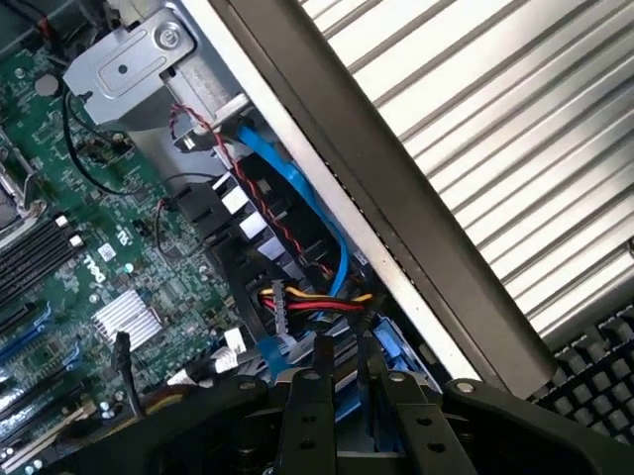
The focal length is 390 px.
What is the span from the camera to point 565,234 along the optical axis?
0.368 meters

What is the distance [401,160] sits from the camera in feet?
0.618

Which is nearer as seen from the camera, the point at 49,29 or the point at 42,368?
the point at 49,29

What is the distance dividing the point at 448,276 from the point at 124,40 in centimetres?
25.3

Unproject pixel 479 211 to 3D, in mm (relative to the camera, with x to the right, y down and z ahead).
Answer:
(154, -29, 366)

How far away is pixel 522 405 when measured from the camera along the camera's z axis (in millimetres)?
93

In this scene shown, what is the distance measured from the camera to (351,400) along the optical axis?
0.235 meters

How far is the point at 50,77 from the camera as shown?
0.334 meters

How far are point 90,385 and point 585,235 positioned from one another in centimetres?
47.8

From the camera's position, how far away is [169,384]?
28.5 centimetres

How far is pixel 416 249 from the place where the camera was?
186 mm

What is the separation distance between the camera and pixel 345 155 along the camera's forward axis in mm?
185

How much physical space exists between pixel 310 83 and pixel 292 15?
1.39 inches

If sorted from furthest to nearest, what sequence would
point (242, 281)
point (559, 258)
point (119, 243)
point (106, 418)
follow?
point (559, 258)
point (119, 243)
point (106, 418)
point (242, 281)

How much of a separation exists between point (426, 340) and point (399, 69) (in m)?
0.274

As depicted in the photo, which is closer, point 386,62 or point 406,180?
point 406,180

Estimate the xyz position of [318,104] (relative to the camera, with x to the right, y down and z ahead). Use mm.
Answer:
(1, -66, 185)

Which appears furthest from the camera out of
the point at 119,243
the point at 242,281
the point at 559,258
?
the point at 559,258

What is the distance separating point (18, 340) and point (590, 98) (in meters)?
0.564

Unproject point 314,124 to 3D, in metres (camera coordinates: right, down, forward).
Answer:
(-0.001, -0.056, 0.187)

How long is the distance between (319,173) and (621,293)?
339 mm

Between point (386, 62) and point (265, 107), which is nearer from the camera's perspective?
point (265, 107)

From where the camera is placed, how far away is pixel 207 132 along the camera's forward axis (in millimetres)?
195
